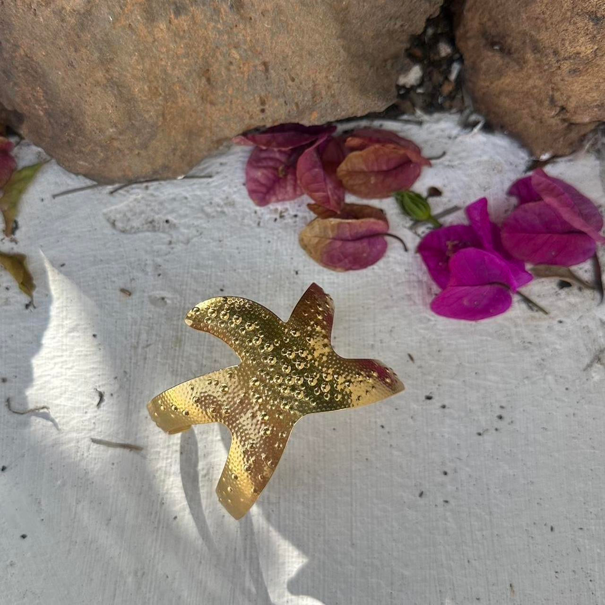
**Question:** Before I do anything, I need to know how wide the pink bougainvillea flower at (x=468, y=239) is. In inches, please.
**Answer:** Somewhere near 1.5in.

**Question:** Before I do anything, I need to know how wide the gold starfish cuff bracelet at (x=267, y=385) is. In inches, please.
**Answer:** Somewhere near 2.6in.

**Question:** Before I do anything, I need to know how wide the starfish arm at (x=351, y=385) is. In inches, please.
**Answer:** Somewhere near 0.6in.

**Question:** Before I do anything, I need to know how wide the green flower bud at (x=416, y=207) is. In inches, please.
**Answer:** Somewhere near 0.4in.

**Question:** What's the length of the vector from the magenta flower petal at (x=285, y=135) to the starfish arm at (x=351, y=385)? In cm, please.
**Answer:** Just about 10.4cm.

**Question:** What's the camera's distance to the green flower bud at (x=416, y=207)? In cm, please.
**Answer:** 31.0cm or so.

